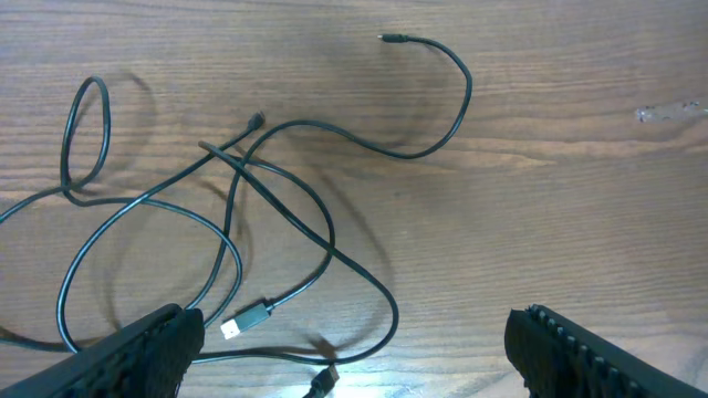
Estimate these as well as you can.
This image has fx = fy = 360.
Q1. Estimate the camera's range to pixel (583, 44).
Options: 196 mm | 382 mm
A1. 382 mm

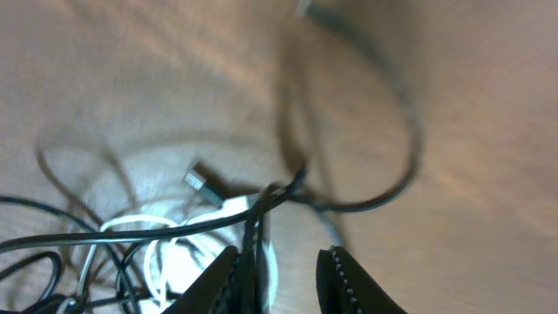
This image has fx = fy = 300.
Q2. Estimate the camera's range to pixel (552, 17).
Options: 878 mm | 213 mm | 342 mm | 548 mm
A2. 213 mm

